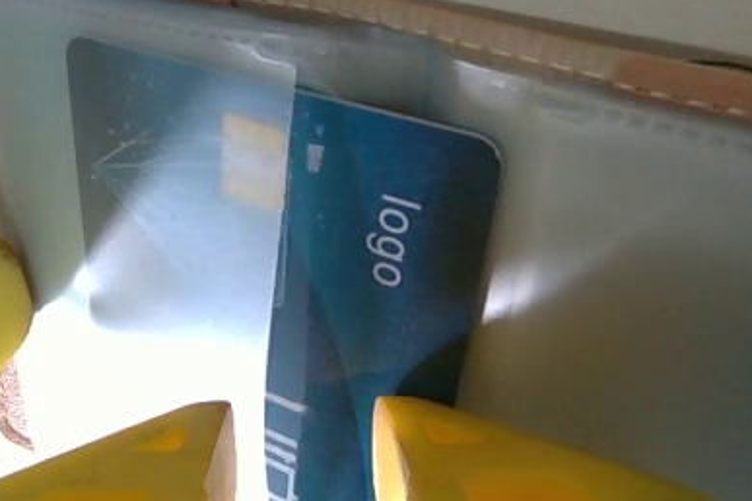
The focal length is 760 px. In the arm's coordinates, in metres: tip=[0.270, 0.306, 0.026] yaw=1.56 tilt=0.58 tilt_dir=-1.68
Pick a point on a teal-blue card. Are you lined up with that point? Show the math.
Teal-blue card: at (387, 255)
Going straight down, the gripper lands at: (333, 407)
Gap right in the image ≈ 0.007 m
Gap up in the image ≈ 0.024 m
Image right, in the arm's axes = (cos(yaw), sin(yaw)) = (cos(1.56), sin(1.56)) = (0.011, 1.000)
Image up, in the arm's axes = (-sin(yaw), cos(yaw)) = (-1.000, 0.011)
Move = gap right * image right + gap up * image up = 0.007 * (0.011, 1.000) + 0.024 * (-1.000, 0.011) = (-0.024, 0.007) m
Target = tip + move = (0.270, 0.306) + (-0.024, 0.007) = (0.246, 0.313) m
Length of the move = sqrt((-0.024)^2 + 0.007^2) = 0.025 m
Lined up (within 0.02 m)? 0.025 >= 0.02, so no
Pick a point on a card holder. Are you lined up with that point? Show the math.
Card holder: at (644, 226)
Going straight down, the gripper lands at: (333, 407)
Gap right in the image ≈ 0.032 m
Gap up in the image ≈ 0.033 m
Image right, in the arm's axes = (cos(yaw), sin(yaw)) = (cos(1.56), sin(1.56)) = (0.011, 1.000)
Image up, in the arm's axes = (-sin(yaw), cos(yaw)) = (-1.000, 0.011)
Move = gap right * image right + gap up * image up = 0.032 * (0.011, 1.000) + 0.033 * (-1.000, 0.011) = (-0.033, 0.032) m
Target = tip + move = (0.270, 0.306) + (-0.033, 0.032) = (0.237, 0.338) m
Length of the move = sqrt((-0.033)^2 + 0.032^2) = 0.046 m
Lined up (within 0.02 m)? 0.046 >= 0.02, so no
